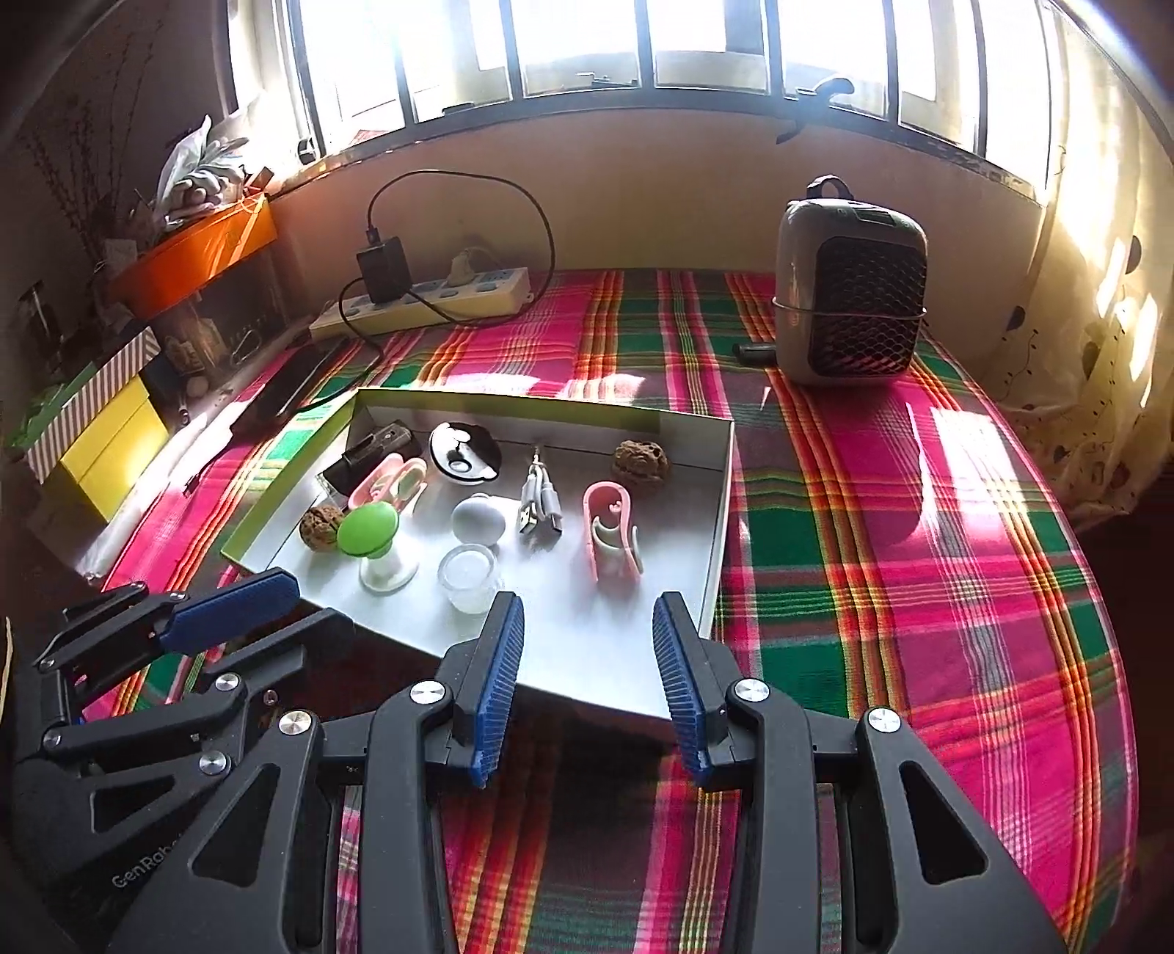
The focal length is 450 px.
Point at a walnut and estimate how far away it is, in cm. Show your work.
Location: (637, 461)
Opposite edges: (612, 465), (670, 465)
Size in the image = 670 − 612 = 58 px
Real size ≈ 2.8 cm
Distance = focal length × real size ÷ size in the image = 450 × 2.8 ÷ 58 = 21.7 cm
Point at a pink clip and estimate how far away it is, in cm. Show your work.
Location: (613, 541)
Opposite edges: (603, 481), (616, 572)
Size in the image = √((616 − 603)² + (572 − 481)²) = 92 px
Real size ≈ 4.4 cm
Distance = focal length × real size ÷ size in the image = 450 × 4.4 ÷ 92 = 21.5 cm
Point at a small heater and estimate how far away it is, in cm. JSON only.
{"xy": [850, 273], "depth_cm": 22.0}
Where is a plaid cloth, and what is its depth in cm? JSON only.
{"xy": [907, 564], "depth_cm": 18.5}
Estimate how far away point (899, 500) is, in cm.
21.3
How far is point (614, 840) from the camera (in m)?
0.124
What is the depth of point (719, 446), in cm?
22.6
